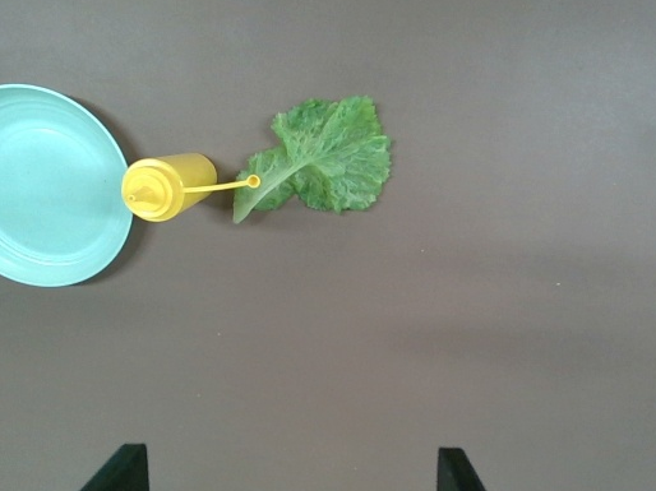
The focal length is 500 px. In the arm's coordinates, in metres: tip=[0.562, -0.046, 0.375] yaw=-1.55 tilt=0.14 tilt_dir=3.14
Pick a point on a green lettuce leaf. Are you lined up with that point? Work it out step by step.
Green lettuce leaf: at (331, 161)
Spot straight below the gripper: (317, 244)
Error right in the image ≈ 0.015 m
Error up in the image ≈ 0.087 m
Image right, in the arm's axes = (cos(yaw), sin(yaw)) = (cos(-1.55), sin(-1.55)) = (0.021, -1.000)
Image up, in the arm's axes = (-sin(yaw), cos(yaw)) = (1.000, 0.021)
Move = error right · image right + error up · image up = 0.015 · (0.021, -1.000) + 0.087 · (1.000, 0.021) = (0.087, -0.013) m
New position = tip + move = (0.562, -0.046) + (0.087, -0.013) = (0.649, -0.059) m
Length of the move = √(0.087² + (-0.013)²) = 0.088 m
Lined up (within 0.02 m)? 0.088 ≥ 0.02, so no
